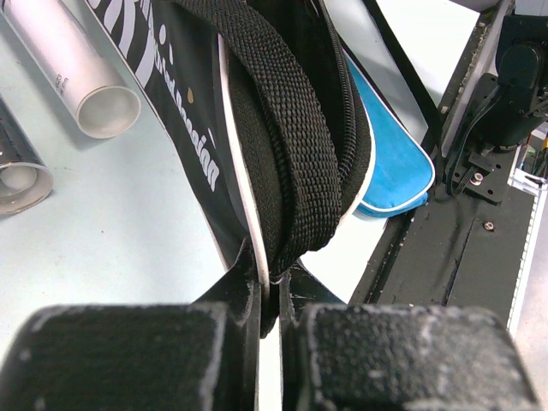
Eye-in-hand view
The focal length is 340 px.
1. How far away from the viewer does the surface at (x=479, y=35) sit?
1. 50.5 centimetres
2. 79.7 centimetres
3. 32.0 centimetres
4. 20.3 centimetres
1
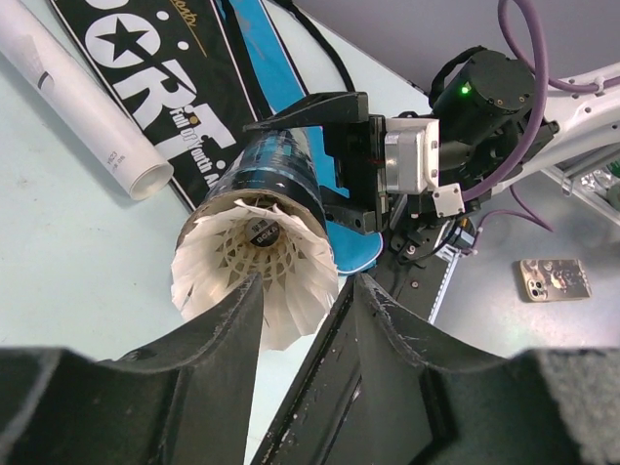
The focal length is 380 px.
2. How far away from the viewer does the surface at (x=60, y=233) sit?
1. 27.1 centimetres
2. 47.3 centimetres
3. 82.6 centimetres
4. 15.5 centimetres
2
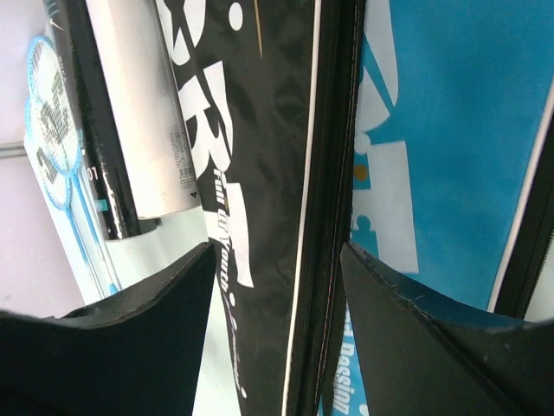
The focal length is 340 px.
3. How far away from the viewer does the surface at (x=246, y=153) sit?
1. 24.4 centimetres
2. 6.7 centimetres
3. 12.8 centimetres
1
